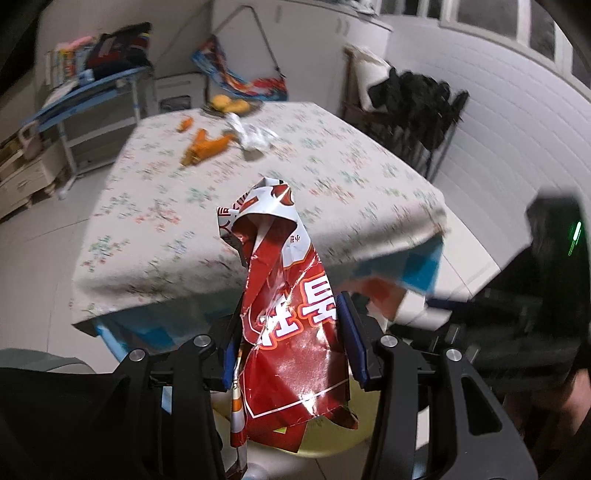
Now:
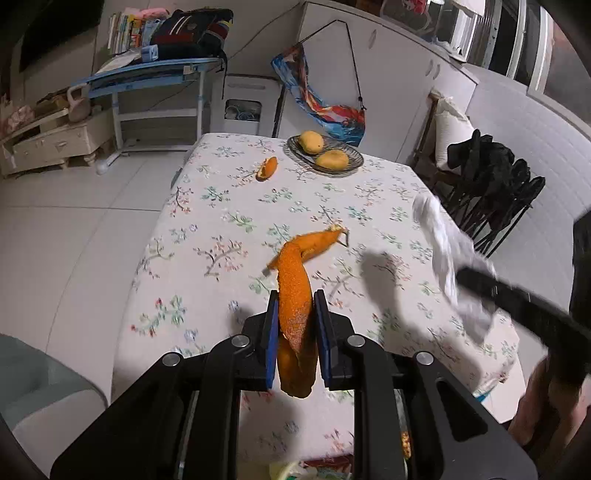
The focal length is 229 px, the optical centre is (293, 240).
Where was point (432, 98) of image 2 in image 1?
[347, 52]
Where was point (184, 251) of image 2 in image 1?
[130, 174]
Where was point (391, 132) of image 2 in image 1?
[314, 91]
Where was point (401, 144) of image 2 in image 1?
[326, 100]
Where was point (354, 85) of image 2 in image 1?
[270, 58]
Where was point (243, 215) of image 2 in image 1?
[168, 149]
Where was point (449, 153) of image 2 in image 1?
[371, 95]
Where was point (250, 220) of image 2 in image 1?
[172, 151]
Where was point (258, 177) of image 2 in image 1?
[179, 131]
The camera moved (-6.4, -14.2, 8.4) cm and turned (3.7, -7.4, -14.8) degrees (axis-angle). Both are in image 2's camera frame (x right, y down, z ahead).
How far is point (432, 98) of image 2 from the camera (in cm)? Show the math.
Same point in image 1: (347, 52)
Lens distortion: too large to triangulate
Depth ≈ 99.0 cm
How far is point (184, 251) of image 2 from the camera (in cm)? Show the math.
Same point in image 1: (130, 174)
Lens distortion: too large to triangulate
Depth ≈ 20.8 cm
